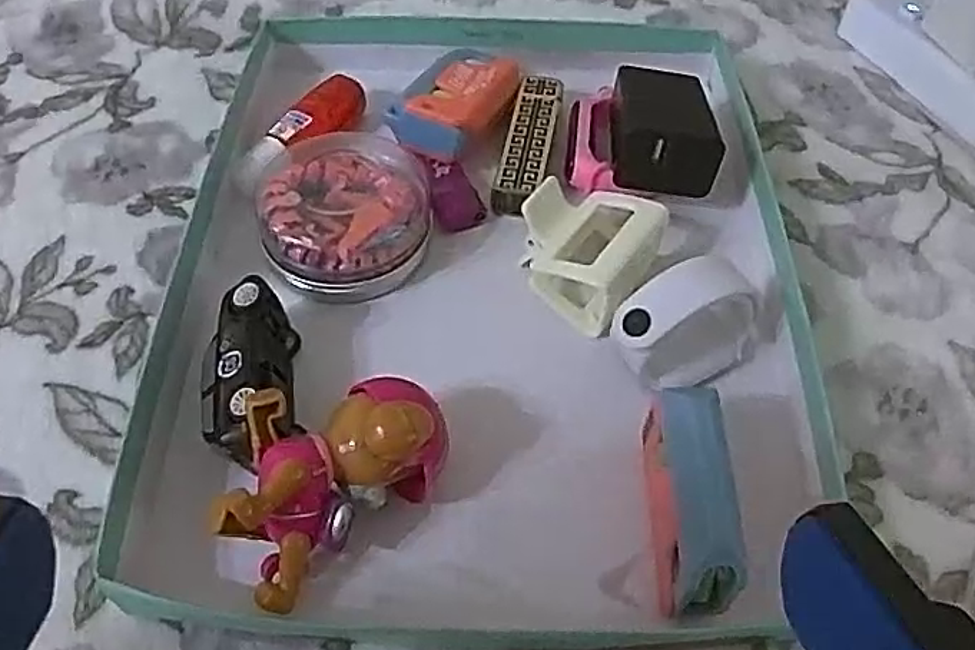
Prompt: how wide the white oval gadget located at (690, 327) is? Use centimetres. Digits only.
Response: 4.9

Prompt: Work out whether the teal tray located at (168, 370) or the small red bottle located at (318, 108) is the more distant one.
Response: small red bottle

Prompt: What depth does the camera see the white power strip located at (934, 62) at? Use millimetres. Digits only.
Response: 401

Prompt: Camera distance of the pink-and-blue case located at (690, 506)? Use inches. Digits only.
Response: 9.4

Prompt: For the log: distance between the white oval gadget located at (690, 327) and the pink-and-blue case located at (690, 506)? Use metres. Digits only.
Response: 0.065

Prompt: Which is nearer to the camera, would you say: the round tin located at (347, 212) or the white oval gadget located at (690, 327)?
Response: white oval gadget

